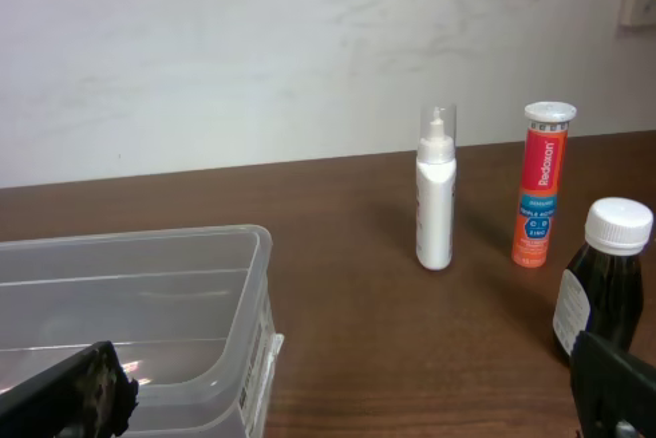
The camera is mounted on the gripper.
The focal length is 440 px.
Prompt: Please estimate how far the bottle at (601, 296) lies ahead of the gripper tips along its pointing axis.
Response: 13.4 centimeters

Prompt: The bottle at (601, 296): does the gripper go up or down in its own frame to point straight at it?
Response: Down

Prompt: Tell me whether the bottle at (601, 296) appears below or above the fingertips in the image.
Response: Above

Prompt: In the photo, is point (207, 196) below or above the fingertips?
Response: Above

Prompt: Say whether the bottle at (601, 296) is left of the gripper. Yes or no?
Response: No

